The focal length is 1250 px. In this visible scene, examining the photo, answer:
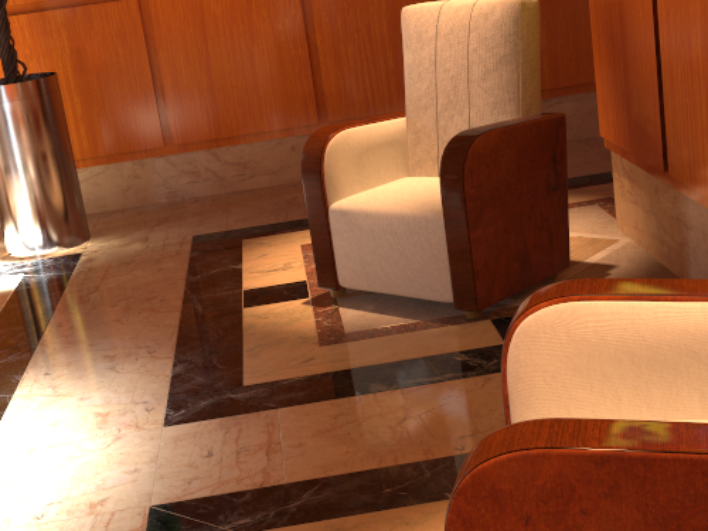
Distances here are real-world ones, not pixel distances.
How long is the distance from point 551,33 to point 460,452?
12.6ft

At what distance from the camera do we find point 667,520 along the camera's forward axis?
164 centimetres

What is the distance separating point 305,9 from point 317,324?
2.61 metres

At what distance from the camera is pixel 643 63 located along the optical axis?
4087 mm

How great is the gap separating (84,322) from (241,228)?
1262 millimetres

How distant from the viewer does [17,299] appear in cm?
508

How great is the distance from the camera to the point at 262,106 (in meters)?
6.44

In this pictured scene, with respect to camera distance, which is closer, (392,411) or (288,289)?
(392,411)

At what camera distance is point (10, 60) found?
18.7 ft

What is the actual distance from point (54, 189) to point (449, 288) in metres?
2.42

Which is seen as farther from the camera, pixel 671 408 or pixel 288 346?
pixel 288 346

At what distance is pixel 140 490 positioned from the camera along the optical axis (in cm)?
313

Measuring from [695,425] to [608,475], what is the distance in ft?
0.48

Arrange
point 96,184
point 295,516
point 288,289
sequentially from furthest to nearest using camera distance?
1. point 96,184
2. point 288,289
3. point 295,516

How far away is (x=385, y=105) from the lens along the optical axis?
6.50 m

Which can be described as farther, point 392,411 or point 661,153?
point 661,153

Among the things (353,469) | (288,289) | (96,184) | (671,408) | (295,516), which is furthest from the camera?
(96,184)

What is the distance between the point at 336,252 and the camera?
14.4 ft

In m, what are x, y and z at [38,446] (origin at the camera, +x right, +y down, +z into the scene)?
(-0.88, 0.51, 3.51)

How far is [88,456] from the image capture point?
3.39 metres

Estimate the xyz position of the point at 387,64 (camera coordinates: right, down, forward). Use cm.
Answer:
(17, -103, 644)

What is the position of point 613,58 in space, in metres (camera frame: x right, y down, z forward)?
(0.92, -0.73, 4.42)

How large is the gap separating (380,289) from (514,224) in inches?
20.6
